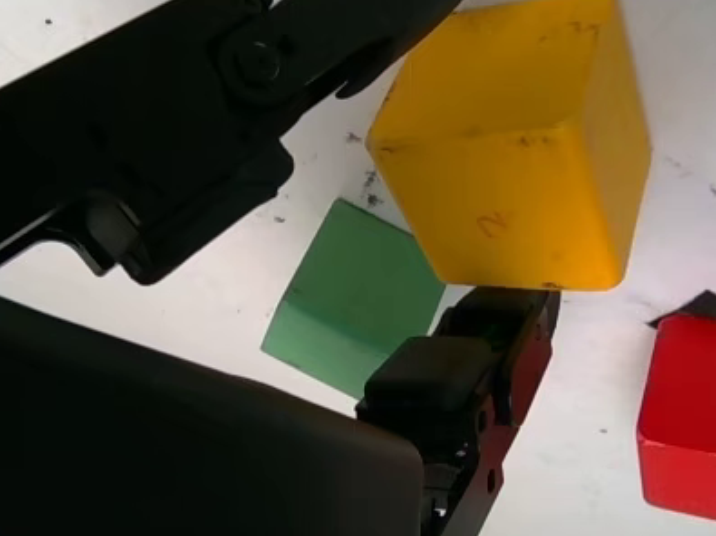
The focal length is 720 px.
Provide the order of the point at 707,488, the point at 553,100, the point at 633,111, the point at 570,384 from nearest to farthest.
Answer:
the point at 553,100, the point at 633,111, the point at 707,488, the point at 570,384

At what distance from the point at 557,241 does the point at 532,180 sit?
0.018 m

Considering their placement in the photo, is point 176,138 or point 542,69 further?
point 542,69

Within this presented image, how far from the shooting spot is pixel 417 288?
247mm

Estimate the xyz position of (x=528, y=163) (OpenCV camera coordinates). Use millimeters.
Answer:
(33, -20, 140)

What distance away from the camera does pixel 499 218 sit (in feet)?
0.508

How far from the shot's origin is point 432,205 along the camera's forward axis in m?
0.161

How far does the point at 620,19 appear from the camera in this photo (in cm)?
16.0

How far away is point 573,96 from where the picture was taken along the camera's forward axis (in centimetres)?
13.5

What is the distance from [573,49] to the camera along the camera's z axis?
0.145m

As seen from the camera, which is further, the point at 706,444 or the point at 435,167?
the point at 706,444

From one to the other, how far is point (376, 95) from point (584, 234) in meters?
0.088

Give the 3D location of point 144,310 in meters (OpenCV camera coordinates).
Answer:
(-0.126, 0.025, 0.421)

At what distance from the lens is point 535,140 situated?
13.5cm

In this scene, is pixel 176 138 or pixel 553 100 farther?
pixel 553 100

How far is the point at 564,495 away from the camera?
39.1 cm

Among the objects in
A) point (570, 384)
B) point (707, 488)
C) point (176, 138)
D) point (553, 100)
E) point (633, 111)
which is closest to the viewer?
point (176, 138)

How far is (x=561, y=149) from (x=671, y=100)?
59 mm

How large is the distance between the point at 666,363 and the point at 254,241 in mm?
169

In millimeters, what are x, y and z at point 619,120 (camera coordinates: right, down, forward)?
(58, -33, 157)

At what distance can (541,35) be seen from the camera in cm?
15.4

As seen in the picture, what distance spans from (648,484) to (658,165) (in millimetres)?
105

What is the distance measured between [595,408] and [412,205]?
0.183 m
